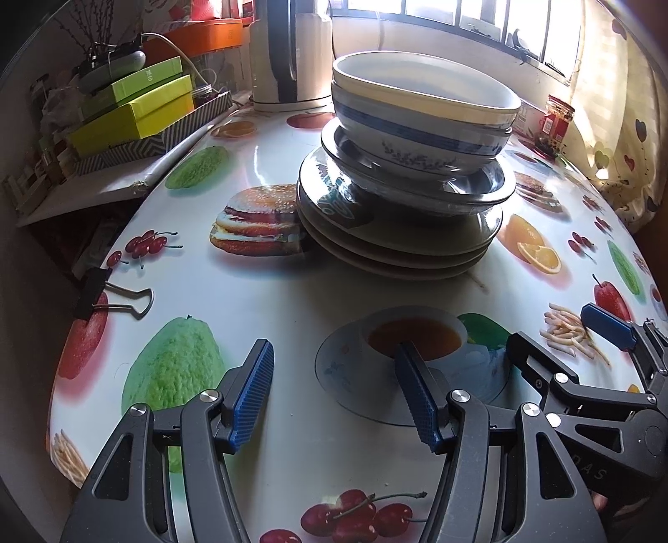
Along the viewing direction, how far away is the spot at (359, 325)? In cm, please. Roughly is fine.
About 14 cm

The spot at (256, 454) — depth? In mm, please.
About 95 mm

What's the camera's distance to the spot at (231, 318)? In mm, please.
About 137 mm

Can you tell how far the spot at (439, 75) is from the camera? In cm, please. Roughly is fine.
About 13 cm

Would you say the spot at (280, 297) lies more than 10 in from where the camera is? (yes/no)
No

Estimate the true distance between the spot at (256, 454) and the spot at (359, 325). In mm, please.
About 86 mm

